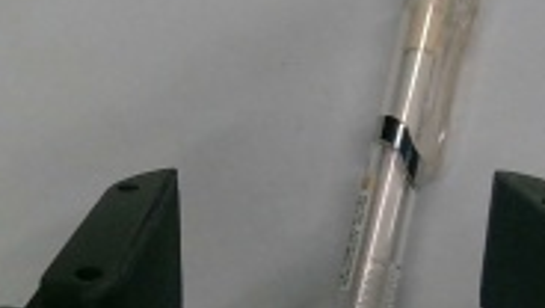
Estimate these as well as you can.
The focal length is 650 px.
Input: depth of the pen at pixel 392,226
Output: 12.7cm.
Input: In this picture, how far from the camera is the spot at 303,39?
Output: 14.6cm.
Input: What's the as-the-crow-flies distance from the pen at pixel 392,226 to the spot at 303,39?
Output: 4.7cm.
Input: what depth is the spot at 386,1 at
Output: 14.7cm.
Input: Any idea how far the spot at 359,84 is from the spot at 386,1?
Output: 2.1cm.
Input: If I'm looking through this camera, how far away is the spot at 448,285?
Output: 12.8cm.
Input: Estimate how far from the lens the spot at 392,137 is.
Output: 13.1cm.
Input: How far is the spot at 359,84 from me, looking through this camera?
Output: 14.2cm.
